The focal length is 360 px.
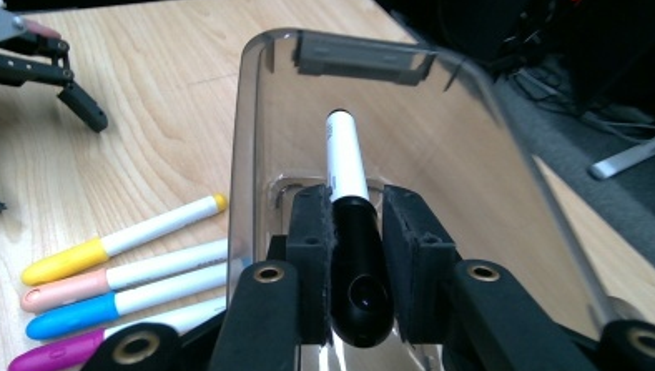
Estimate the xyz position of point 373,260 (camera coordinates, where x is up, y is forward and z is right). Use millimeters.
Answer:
(-19, 90, 11)

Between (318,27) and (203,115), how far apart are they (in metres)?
0.214

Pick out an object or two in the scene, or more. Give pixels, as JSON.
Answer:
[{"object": "bin", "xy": [258, 115]}]

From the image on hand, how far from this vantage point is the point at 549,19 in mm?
1620

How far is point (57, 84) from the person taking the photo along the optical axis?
0.914ft

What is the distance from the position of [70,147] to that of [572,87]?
1.917 m

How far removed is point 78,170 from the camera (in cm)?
28.5

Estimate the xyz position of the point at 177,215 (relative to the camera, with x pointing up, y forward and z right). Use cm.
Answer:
(-2.2, 26.4, -11.0)

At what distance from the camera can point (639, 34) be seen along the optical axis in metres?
1.350

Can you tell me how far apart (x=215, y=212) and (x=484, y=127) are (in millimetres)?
201

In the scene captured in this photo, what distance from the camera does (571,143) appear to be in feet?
4.976

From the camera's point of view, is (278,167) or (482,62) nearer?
(278,167)

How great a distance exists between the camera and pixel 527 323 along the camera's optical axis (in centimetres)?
5.5

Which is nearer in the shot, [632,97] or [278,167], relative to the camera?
[278,167]

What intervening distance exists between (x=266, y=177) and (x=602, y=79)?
1.703 m

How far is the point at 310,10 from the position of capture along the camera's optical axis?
1.595ft

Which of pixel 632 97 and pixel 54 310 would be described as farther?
pixel 632 97

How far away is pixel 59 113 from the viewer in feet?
1.022
